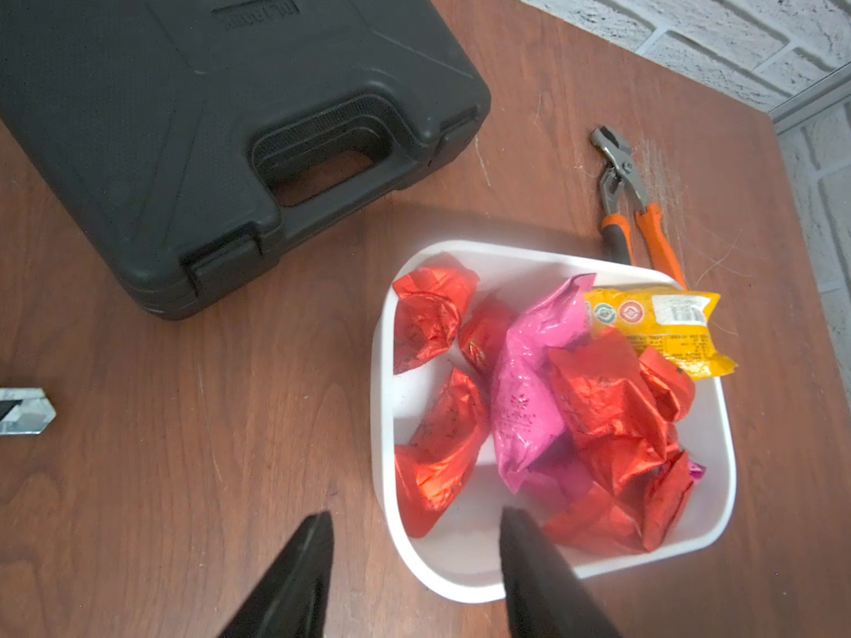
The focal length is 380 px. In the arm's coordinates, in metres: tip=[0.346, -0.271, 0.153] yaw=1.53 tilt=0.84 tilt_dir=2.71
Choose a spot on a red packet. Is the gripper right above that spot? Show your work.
Red packet: at (437, 460)
Spot straight below the gripper: (327, 469)
Gap right in the image ≈ 0.052 m
Gap up in the image ≈ 0.005 m
Image right, in the arm's axes = (cos(yaw), sin(yaw)) = (cos(1.53), sin(1.53)) = (0.041, 0.999)
Image up, in the arm's axes = (-sin(yaw), cos(yaw)) = (-0.999, 0.041)
Move = gap right × image right + gap up × image up = 0.052 × (0.041, 0.999) + 0.005 × (-0.999, 0.041) = (-0.003, 0.052) m
New position = tip + move = (0.346, -0.271) + (-0.003, 0.052) = (0.343, -0.219) m
Distance to move = √((-0.003)² + 0.052²) = 0.052 m
Lined up (within 0.02 m)? 0.052 ≥ 0.02, so no
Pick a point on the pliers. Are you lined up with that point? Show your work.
Pliers: at (621, 177)
Spot straight below the gripper: (327, 469)
Gap right in the image ≈ 0.271 m
Gap up in the image ≈ 0.246 m
Image right, in the arm's axes = (cos(yaw), sin(yaw)) = (cos(1.53), sin(1.53)) = (0.041, 0.999)
Image up, in the arm's axes = (-sin(yaw), cos(yaw)) = (-0.999, 0.041)
Move = gap right × image right + gap up × image up = 0.271 × (0.041, 0.999) + 0.246 × (-0.999, 0.041) = (-0.235, 0.281) m
New position = tip + move = (0.346, -0.271) + (-0.235, 0.281) = (0.111, 0.010) m
Distance to move = √((-0.235)² + 0.281²) = 0.366 m
Lined up (within 0.02 m)? 0.366 ≥ 0.02, so no
